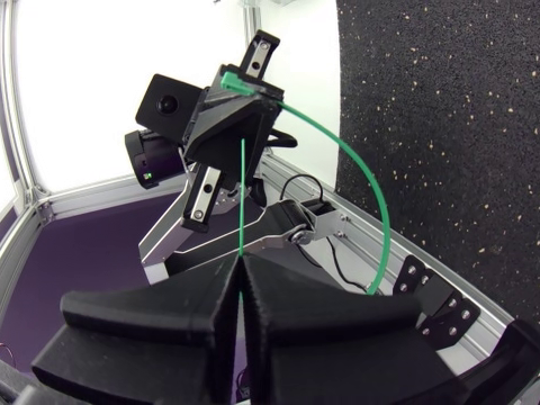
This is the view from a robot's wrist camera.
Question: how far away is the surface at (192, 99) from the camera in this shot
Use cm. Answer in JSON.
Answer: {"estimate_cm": 18}

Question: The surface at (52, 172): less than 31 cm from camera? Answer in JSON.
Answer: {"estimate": false}

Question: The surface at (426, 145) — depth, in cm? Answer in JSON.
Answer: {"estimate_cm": 31}

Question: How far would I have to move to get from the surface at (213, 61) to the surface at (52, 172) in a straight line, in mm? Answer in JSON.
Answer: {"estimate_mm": 599}

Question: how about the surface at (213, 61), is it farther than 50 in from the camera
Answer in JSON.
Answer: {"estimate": false}

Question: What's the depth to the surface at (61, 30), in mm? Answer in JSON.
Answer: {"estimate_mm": 400}

